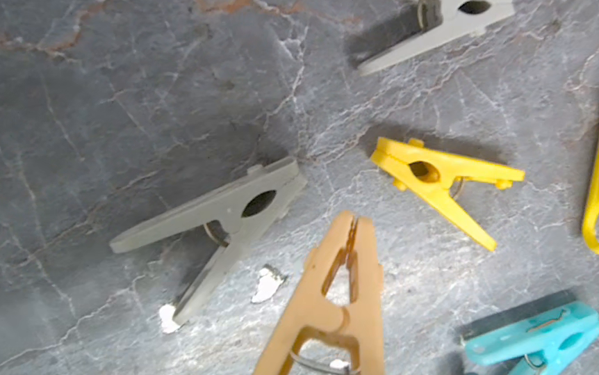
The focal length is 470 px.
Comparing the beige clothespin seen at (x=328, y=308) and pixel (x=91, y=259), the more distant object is pixel (x=91, y=259).
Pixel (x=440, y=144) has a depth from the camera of 15.6 centimeters.
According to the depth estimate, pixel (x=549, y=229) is 17.1 centimeters from the camera.
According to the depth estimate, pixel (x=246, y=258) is 15.3 centimeters from the camera.
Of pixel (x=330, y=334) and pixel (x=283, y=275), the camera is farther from pixel (x=283, y=275).
